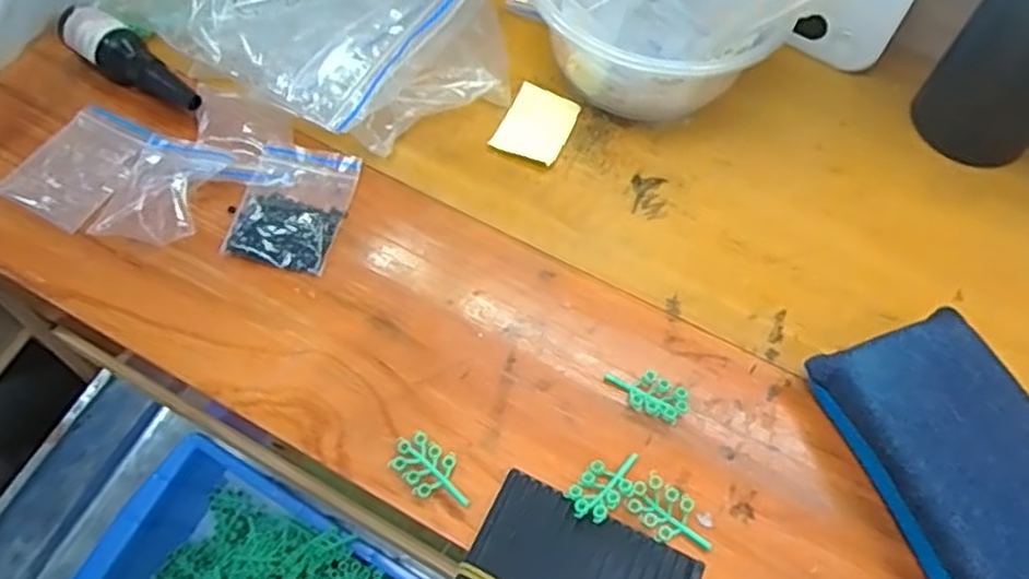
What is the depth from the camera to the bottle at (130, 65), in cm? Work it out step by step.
Edges: (65, 10), (195, 111)
True span parallel to the image plane: about 8.6 cm
Span in pixels = sqrt((195 - 65)^2 + (111 - 10)^2) = 165 px
Focal length: about 750 px
Depth = focal length * true span / span in pixels = 750 * 8.6 / 165 = 39.1 cm
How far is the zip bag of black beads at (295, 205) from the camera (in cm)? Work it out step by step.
Edges: (315, 150), (271, 266)
True span parallel to the image plane: about 6.0 cm
Span in pixels = sqrt((315 - 271)^2 + (266 - 150)^2) = 124 px
Depth = focal length * true span / span in pixels = 750 * 6.0 / 124 = 36.3 cm
